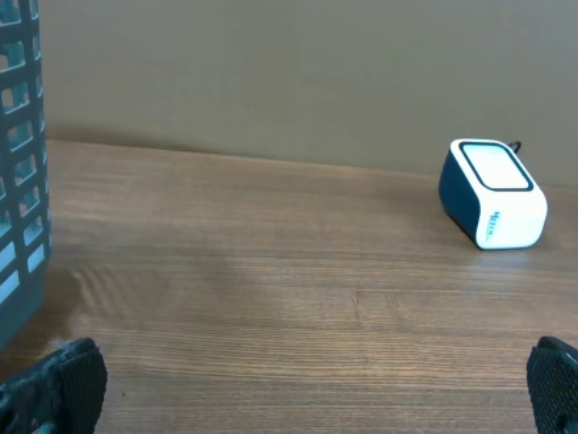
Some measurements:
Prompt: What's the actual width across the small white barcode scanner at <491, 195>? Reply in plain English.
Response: To grasp the small white barcode scanner at <491, 195>, the gripper must open about 99mm.

